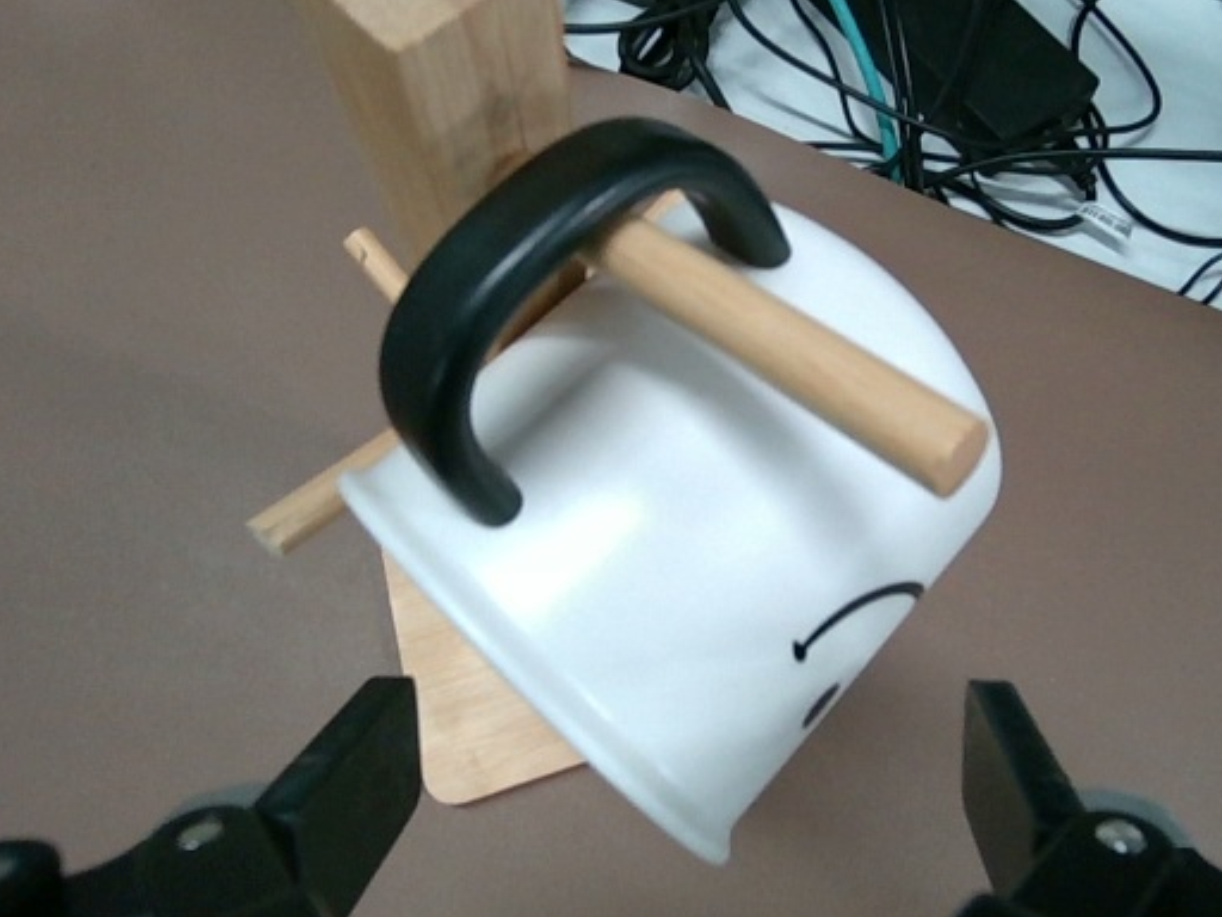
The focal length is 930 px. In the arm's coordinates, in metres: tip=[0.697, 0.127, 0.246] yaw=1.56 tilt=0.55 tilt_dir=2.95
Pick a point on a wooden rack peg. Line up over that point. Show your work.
Wooden rack peg: at (791, 337)
Where the gripper would land: (691, 732)
Gap right in the picture: about 0.008 m
Gap up in the picture: about 0.036 m
Picture right, in the arm's axes = (cos(yaw), sin(yaw)) = (cos(1.56), sin(1.56)) = (0.011, 1.000)
Picture up, in the arm's axes = (-sin(yaw), cos(yaw)) = (-1.000, 0.011)
Move = gap right * picture right + gap up * picture up = 0.008 * (0.011, 1.000) + 0.036 * (-1.000, 0.011) = (-0.036, 0.008) m
Target = tip + move = (0.697, 0.127) + (-0.036, 0.008) = (0.661, 0.135) m
Distance to move = sqrt((-0.036)^2 + 0.008^2) = 0.037 m
Lined up before moving (within 0.02 m)? 0.037 >= 0.02, so no
